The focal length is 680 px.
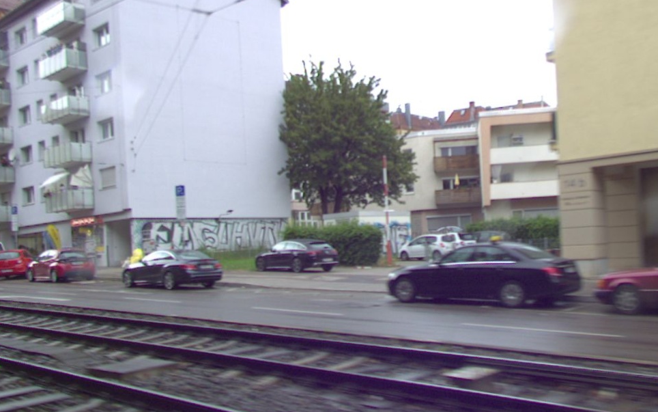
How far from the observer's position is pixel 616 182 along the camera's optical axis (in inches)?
847

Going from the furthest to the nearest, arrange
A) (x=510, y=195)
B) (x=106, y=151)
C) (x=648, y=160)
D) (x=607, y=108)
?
(x=510, y=195), (x=106, y=151), (x=648, y=160), (x=607, y=108)

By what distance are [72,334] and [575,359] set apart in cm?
1391

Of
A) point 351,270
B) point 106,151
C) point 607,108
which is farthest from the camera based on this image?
point 106,151

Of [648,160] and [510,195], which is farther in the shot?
[510,195]

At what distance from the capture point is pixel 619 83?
18.3 m

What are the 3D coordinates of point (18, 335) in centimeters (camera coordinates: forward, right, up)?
(1032, -457, -187)

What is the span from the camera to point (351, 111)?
148 feet

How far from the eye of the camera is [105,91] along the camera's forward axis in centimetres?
4052

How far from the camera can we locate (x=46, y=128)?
4609 centimetres

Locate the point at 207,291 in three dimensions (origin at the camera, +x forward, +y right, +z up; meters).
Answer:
(20.27, -3.56, -2.46)

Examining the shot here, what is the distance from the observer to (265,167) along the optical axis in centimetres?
4599

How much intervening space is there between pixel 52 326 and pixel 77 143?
3212 centimetres

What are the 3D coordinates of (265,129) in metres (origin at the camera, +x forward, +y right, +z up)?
(46.30, -4.14, 4.96)

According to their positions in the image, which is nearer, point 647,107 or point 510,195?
point 647,107

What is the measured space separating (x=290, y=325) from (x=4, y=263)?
28961 millimetres

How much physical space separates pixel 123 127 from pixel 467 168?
1112 inches

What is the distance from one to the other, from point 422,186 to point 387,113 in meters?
9.64

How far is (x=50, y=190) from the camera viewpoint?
43.4 m

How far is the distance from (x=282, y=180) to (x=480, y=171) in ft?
53.5

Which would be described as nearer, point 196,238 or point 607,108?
point 607,108

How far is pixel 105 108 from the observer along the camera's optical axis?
40.4 m

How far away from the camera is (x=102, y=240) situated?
4143 cm
